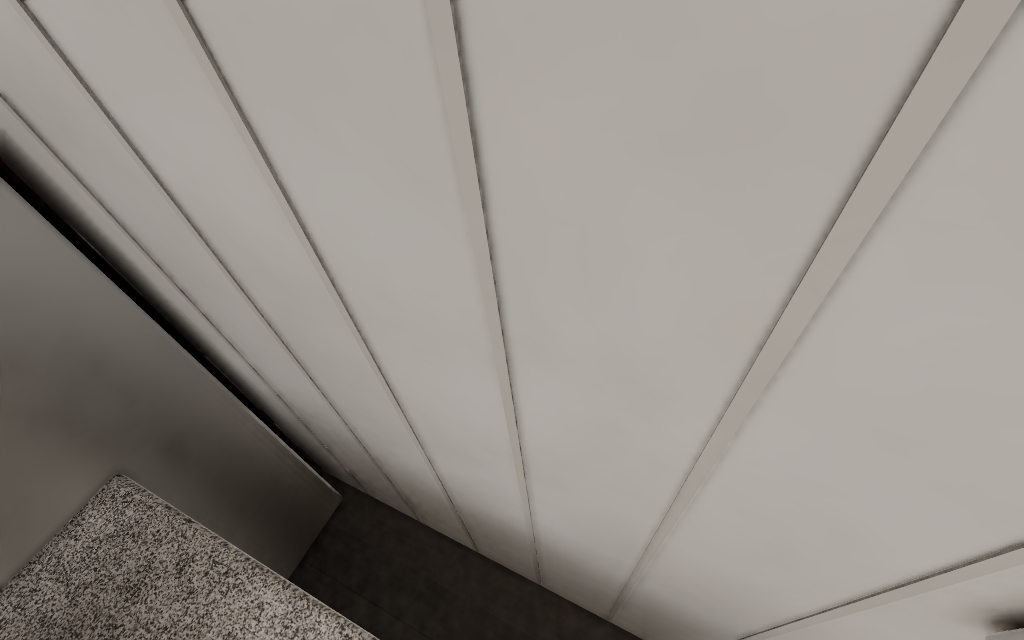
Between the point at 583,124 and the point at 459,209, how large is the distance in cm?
14.1

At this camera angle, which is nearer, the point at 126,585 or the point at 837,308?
the point at 837,308

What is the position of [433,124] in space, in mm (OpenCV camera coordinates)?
(-56, -140, 341)

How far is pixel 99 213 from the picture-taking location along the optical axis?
0.818 metres

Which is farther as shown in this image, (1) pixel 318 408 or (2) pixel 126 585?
(1) pixel 318 408

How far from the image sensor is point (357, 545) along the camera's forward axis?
1790 millimetres

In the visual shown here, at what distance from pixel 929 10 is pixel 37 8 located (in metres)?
0.690

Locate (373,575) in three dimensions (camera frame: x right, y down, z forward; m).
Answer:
(-0.499, 0.921, 1.722)

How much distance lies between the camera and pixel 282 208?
51.6cm

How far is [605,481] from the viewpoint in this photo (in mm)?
693

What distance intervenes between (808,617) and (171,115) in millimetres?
1056

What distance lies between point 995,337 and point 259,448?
1.560 m

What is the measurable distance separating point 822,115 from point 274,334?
2.853 feet

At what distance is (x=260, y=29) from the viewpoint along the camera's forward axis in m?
0.348

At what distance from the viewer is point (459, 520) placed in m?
1.409

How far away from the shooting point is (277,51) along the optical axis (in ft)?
1.169

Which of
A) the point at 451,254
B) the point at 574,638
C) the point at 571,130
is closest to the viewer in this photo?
the point at 571,130

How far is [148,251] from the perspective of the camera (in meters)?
0.852

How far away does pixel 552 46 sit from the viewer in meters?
0.262

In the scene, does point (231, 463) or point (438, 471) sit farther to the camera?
point (231, 463)

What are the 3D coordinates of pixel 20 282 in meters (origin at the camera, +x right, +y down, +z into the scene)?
(-0.814, -0.062, 0.792)

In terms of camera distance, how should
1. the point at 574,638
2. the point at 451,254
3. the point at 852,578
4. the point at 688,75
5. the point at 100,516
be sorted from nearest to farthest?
the point at 688,75 → the point at 451,254 → the point at 852,578 → the point at 100,516 → the point at 574,638

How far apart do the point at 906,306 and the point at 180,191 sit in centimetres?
75.0
